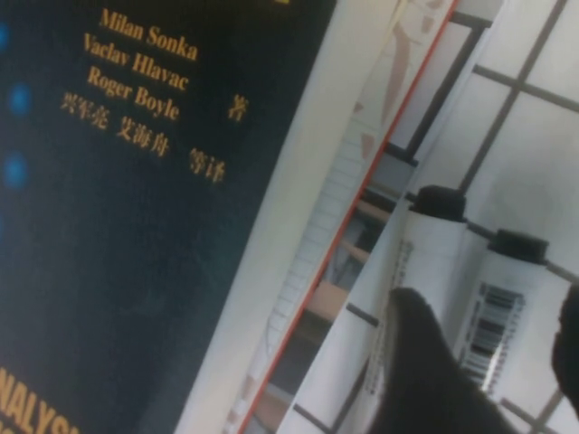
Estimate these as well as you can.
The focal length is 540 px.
How far away from the viewer does the barcoded pen at pixel (517, 281) sit (centimetres)? Format: JSON
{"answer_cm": 14.5}
Say the depth of the point at (261, 150). Use centimetres. Format: JSON
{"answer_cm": 11.9}
For my depth test, please say which of the point at (241, 232) and the point at (371, 346) is the farther object. Format: JSON
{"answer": "point at (371, 346)"}
Tell me which of the point at (312, 71) and the point at (88, 336) sits nearer to the lens. Format: JSON
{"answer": "point at (312, 71)"}
Please compare the point at (371, 332) and the point at (136, 230) and say which is nearer to the camera. Format: JSON
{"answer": "point at (136, 230)"}
